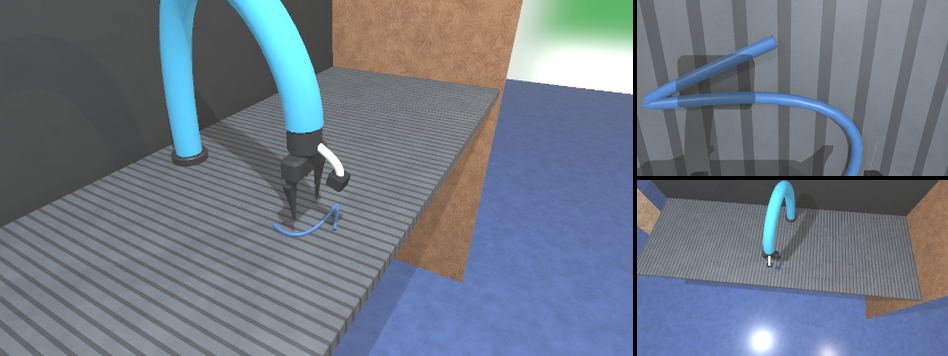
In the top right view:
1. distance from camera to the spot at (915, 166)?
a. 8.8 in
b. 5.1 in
b
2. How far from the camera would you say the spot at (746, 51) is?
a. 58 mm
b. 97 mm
b
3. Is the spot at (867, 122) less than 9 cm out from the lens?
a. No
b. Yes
a
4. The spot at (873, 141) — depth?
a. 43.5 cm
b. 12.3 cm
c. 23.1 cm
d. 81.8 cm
b
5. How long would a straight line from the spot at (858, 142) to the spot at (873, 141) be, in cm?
1.5 cm
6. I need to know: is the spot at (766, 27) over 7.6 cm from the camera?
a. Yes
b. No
a
